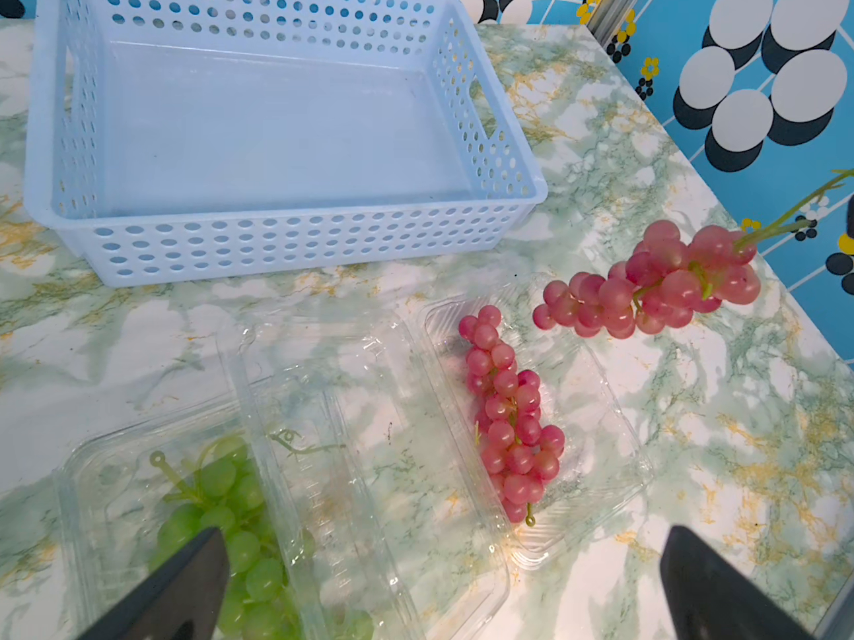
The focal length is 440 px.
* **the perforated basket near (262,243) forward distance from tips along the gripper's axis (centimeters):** 23.1
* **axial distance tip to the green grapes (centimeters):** 9.0
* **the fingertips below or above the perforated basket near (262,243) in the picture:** below
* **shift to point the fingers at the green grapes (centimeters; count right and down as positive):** [-9.7, +13.8]
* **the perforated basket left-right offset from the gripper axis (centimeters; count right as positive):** -12.1
